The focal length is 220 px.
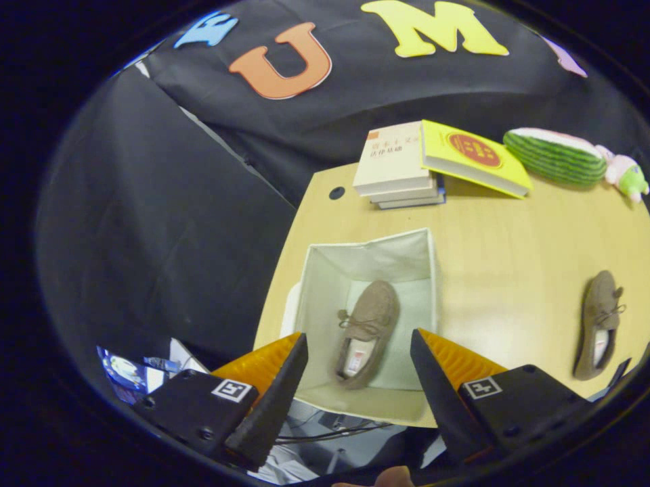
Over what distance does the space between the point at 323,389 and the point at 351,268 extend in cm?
24.7

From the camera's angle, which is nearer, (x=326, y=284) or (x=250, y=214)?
(x=326, y=284)

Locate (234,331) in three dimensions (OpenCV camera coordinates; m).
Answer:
(-0.460, 0.478, 0.948)

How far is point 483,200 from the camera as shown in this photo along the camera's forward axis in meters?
0.410

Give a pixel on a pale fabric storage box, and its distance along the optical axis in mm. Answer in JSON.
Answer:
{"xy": [405, 260], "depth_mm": 322}

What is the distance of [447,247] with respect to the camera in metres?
0.400

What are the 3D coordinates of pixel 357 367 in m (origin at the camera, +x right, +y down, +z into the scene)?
(0.048, 0.246, 0.325)

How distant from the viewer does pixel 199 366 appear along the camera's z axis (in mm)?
605

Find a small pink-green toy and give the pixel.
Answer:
(625, 176)

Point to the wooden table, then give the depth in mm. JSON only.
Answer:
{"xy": [513, 271], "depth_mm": 294}

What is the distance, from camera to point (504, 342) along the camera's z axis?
23.9 centimetres

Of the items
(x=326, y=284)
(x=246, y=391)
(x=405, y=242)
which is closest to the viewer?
(x=246, y=391)

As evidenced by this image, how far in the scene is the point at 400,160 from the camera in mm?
442

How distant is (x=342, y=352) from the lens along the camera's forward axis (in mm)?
354

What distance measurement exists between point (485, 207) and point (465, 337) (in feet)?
1.070

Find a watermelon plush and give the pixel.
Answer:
(553, 157)

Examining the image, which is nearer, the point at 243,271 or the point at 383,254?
the point at 383,254

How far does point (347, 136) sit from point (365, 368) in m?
0.786

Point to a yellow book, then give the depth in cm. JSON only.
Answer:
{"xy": [473, 158], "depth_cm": 35.1}

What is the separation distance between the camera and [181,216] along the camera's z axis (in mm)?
733

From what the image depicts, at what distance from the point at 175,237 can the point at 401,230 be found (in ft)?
2.630

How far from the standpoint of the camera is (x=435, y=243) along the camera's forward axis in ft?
1.379
